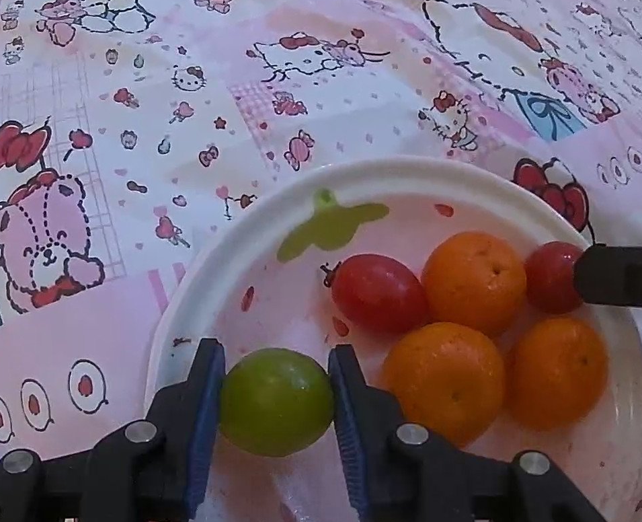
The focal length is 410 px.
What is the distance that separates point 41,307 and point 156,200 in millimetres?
63

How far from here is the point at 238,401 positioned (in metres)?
0.10

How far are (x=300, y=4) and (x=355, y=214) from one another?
0.17 m

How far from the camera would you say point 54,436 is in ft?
0.37

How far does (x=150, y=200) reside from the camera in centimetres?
15.4

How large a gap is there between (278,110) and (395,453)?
0.16 metres

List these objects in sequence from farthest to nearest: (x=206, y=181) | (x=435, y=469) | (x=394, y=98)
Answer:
(x=394, y=98), (x=206, y=181), (x=435, y=469)

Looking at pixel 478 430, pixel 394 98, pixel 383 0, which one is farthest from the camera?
pixel 383 0

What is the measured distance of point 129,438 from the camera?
0.07m

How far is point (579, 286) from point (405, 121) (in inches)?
4.51

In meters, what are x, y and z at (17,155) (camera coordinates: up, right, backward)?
(0.050, -0.142, -0.152)

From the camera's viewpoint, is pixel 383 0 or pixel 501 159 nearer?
pixel 501 159

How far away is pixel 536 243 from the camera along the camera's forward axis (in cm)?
17.0

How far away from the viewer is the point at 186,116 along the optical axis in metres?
0.18

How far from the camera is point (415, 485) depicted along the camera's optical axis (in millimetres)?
69

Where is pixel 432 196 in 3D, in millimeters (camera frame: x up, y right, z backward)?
(27, 49, -174)

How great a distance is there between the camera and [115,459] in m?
0.07

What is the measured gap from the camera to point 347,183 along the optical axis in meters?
0.17

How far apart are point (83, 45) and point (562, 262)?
0.28m

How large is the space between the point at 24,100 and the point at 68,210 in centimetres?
9.4

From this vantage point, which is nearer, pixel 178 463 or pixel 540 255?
pixel 178 463

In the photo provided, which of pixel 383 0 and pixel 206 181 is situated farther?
pixel 383 0

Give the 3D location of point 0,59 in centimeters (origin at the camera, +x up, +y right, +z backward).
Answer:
(12.7, -19.7, -17.8)
